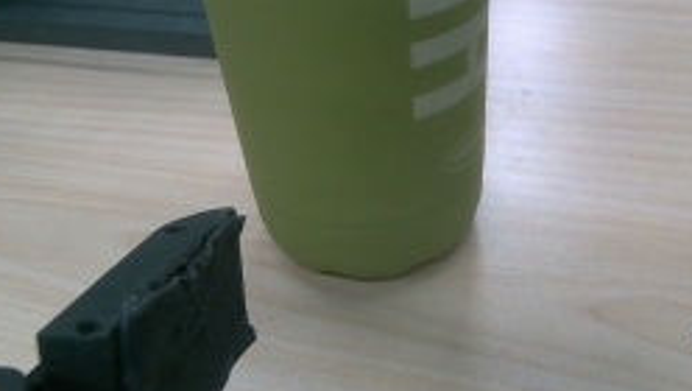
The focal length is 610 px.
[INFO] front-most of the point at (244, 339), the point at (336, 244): The point at (244, 339).
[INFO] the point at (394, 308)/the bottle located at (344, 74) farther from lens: The point at (394, 308).
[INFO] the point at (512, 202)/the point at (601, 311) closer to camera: The point at (601, 311).
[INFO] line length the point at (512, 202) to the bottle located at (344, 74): 9 cm.
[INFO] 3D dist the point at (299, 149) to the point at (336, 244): 3 cm.
